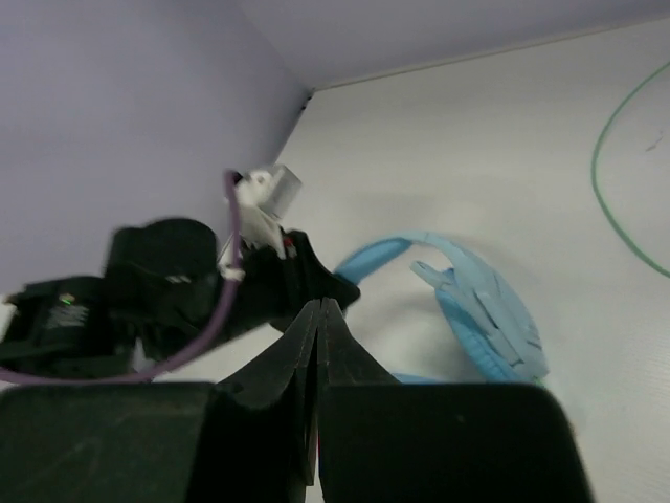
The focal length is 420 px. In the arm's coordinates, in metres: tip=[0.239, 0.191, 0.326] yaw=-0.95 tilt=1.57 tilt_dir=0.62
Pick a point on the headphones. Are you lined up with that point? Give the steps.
Headphones: at (492, 324)
Spot straight below the gripper: (544, 469)
Gap right in the picture ≈ 0.012 m, after correcting for the viewing angle (in raw pixels, the point is left of the landing spot)
Gap up in the picture ≈ 0.086 m
Picture right, in the arm's axes = (cos(yaw), sin(yaw)) = (cos(-0.95), sin(-0.95)) = (0.582, -0.813)
Picture up, in the arm's axes = (-sin(yaw), cos(yaw)) = (0.813, 0.582)
Move = gap right × picture right + gap up × picture up = 0.012 × (0.582, -0.813) + 0.086 × (0.813, 0.582) = (0.077, 0.040) m
Goal = tip + move = (0.239, 0.191) + (0.077, 0.040) = (0.316, 0.231) m
Length of the move = √(0.077² + 0.040²) = 0.087 m
Lined up (within 0.02 m)? 0.087 ≥ 0.02, so no
